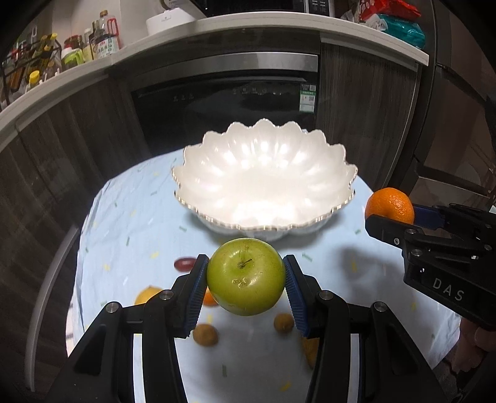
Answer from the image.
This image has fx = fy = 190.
From this view, does the green apple appear wider than 2 cm?
a: Yes
b: No
a: Yes
camera frame: the location of the white scalloped bowl at <264, 181> relative to the green apple at <245, 272>, as left/right, up/down, forward/back distances?
a: 3.4 cm to the left, then 8.4 cm up, then 24.1 cm forward
b: 3.4 cm to the right, then 8.4 cm up, then 24.1 cm forward
c: 3.4 cm to the right, then 8.4 cm down, then 24.1 cm forward
d: 3.4 cm to the left, then 8.4 cm down, then 24.1 cm forward
b: 3.4 cm to the right, then 8.4 cm up, then 24.1 cm forward
